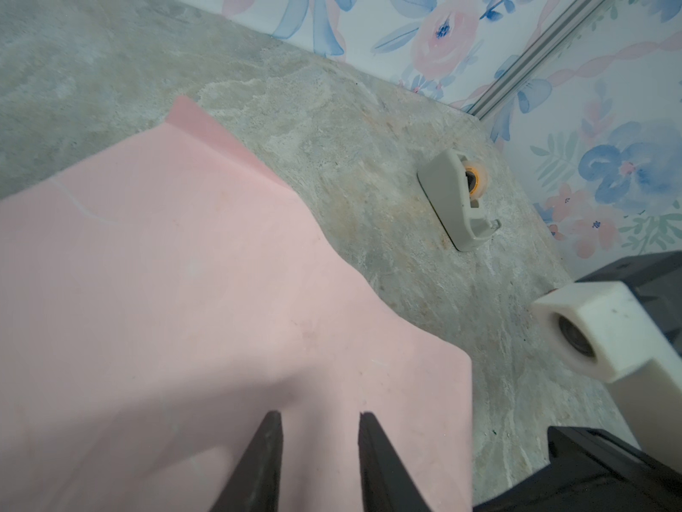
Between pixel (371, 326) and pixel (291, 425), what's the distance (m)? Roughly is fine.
0.06 m
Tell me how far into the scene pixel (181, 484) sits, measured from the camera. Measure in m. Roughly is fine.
0.09 m
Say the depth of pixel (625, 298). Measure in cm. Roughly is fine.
11 cm
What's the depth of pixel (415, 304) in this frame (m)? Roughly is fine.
0.28 m
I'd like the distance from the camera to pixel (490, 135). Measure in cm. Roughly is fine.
73 cm
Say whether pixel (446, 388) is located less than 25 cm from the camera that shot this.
yep
